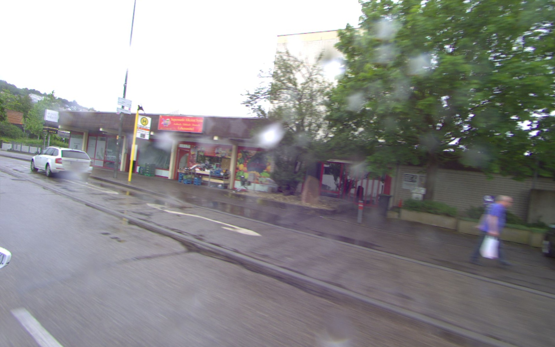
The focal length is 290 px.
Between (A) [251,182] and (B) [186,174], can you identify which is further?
(B) [186,174]

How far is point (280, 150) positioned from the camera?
51.6ft

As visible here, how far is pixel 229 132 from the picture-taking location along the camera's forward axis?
1583 cm

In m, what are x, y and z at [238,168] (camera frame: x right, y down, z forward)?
(-2.53, -0.77, 18.12)

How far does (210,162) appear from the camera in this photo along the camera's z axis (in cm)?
1935

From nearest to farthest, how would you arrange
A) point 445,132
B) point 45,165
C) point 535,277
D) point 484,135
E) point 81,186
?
point 535,277, point 445,132, point 484,135, point 81,186, point 45,165

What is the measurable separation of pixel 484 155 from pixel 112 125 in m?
21.9

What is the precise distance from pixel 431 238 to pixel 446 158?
6.64 m

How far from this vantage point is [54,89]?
52927 millimetres

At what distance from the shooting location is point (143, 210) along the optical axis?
8611mm

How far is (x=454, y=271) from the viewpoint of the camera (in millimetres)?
17075

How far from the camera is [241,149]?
59.3ft

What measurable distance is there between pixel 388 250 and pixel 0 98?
202ft

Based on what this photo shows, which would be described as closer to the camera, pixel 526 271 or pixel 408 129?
pixel 526 271

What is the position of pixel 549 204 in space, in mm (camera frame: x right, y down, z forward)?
(14169, 1175, 14928)

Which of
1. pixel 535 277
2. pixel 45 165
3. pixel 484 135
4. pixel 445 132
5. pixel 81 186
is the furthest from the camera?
pixel 45 165

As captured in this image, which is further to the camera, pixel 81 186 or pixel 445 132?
pixel 81 186

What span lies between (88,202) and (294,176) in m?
8.32

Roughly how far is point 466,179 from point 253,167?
508 inches

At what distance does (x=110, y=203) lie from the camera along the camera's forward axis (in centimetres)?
917

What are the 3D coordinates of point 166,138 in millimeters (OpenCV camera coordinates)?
(-8256, -2978, 20916)

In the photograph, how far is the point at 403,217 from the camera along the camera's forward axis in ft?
43.5

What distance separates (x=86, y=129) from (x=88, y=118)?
10.4 ft
